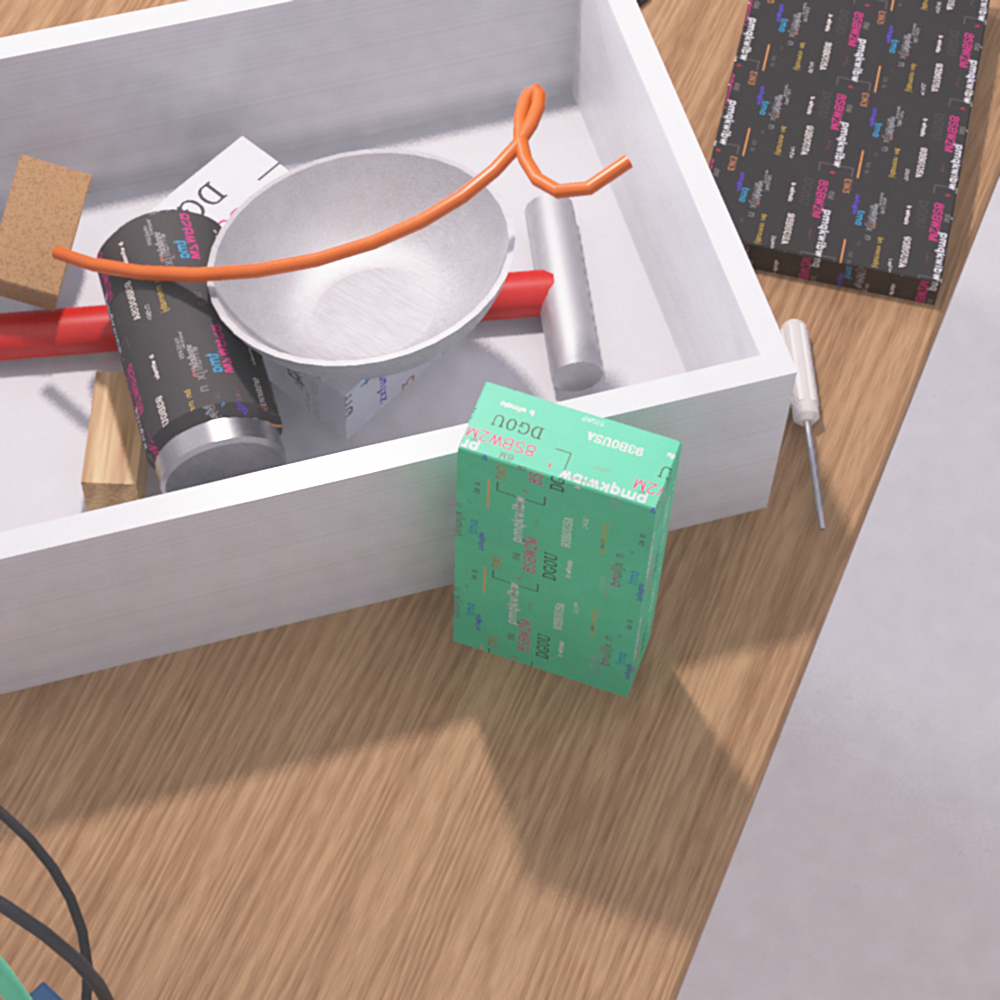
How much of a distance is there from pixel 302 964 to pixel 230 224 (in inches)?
14.12

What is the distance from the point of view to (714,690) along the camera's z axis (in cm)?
118.6

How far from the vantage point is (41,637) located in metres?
1.14

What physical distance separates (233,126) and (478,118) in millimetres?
140

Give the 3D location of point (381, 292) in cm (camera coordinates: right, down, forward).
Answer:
(-5.9, -10.2, 121.1)

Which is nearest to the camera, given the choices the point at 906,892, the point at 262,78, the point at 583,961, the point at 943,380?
the point at 583,961

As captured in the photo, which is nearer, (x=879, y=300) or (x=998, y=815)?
(x=879, y=300)

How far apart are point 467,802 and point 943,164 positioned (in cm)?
45.3

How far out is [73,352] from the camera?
1.26 m

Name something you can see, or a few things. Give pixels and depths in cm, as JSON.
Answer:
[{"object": "bowl", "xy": [371, 285], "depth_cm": 121.5}, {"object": "box", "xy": [39, 230], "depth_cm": 124.0}]

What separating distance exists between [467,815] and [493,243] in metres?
0.28

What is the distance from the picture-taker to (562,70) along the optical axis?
1.36 m

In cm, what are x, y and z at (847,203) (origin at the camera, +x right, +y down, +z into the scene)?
(18.7, -15.9, 131.9)

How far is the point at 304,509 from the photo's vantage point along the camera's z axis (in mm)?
1114

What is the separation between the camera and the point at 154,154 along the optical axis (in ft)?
4.33

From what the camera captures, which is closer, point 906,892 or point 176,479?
point 176,479

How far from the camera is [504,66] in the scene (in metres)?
1.34

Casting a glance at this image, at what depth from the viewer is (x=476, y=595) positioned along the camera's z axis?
1150mm
